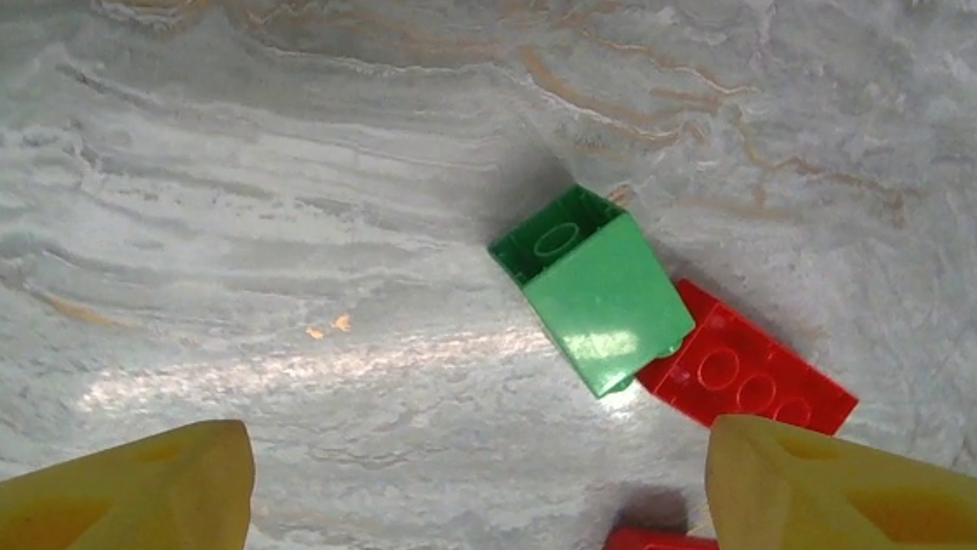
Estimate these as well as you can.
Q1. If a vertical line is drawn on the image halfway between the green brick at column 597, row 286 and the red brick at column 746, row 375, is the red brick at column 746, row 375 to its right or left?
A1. Right.

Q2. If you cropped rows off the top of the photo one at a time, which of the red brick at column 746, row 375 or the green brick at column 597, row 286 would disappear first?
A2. The green brick.

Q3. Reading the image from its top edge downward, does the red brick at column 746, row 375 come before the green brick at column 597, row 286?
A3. No.

